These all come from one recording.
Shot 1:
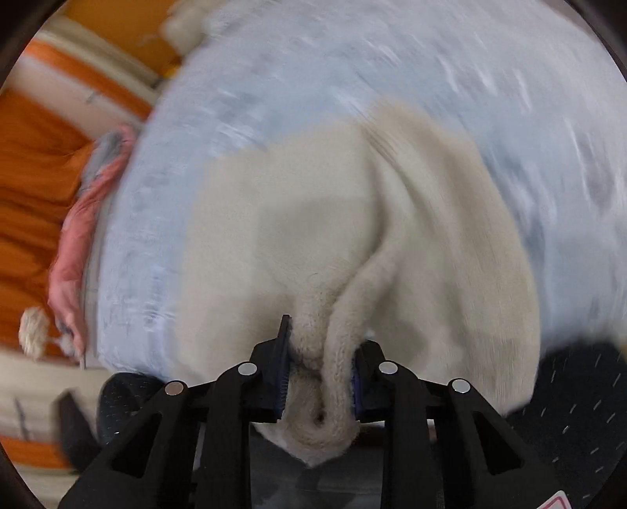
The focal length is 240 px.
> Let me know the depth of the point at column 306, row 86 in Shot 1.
283 mm
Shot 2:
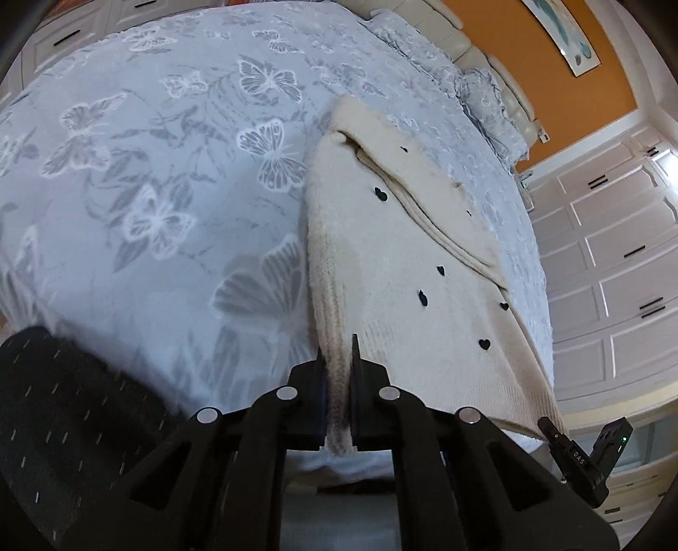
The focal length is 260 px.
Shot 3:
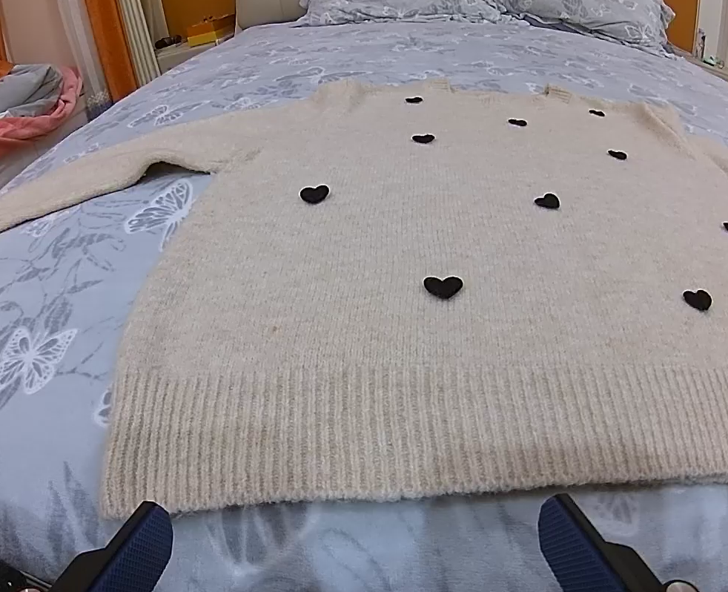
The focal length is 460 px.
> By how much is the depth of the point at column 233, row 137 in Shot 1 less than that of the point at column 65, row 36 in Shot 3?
1088 mm
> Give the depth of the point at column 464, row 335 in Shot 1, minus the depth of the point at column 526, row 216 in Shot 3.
-149 mm
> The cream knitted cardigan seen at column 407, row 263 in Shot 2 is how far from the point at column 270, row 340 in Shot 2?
193 mm
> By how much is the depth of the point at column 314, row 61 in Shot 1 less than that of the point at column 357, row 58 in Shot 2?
282 mm
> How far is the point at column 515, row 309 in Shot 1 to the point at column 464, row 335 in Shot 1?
44 mm
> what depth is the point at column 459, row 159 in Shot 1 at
159 mm
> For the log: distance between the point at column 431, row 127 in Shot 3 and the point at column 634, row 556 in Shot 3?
407 mm
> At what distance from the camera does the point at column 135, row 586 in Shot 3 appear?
75 mm
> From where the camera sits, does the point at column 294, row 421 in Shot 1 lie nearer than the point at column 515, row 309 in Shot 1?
yes
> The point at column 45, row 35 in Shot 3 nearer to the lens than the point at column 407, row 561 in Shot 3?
no
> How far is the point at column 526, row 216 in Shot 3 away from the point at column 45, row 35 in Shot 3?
2180 mm
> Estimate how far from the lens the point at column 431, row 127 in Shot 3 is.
416 mm
